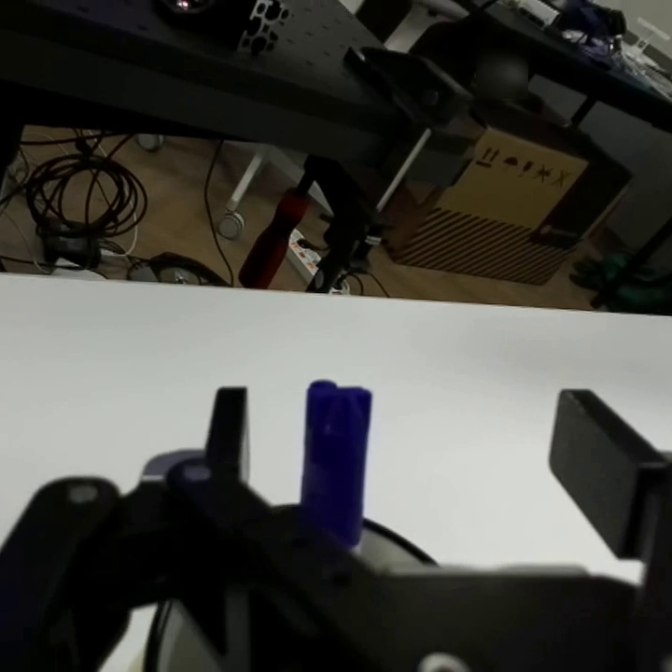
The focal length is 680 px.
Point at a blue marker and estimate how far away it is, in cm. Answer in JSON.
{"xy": [337, 404], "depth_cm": 16.1}
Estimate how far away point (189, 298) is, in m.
0.36
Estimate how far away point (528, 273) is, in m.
2.51
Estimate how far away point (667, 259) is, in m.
2.79
